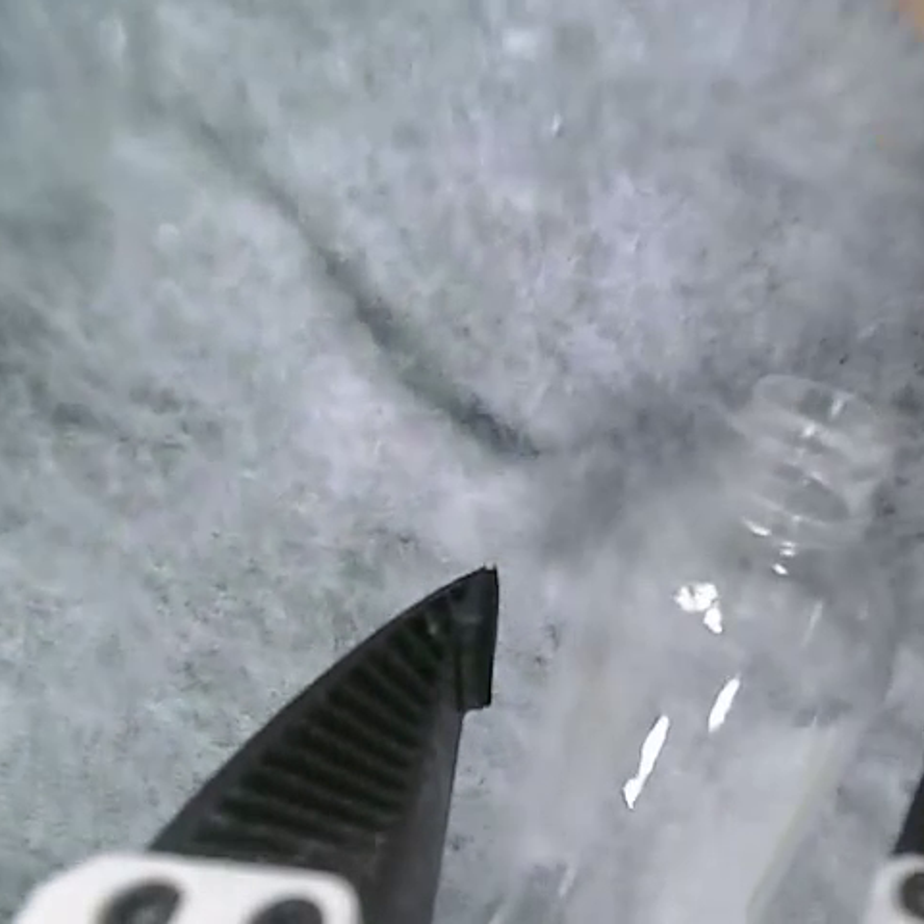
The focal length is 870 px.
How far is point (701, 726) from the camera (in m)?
0.141
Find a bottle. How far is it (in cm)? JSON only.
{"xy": [718, 684], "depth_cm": 13.9}
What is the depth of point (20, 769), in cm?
16.9
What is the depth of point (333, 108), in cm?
11.5
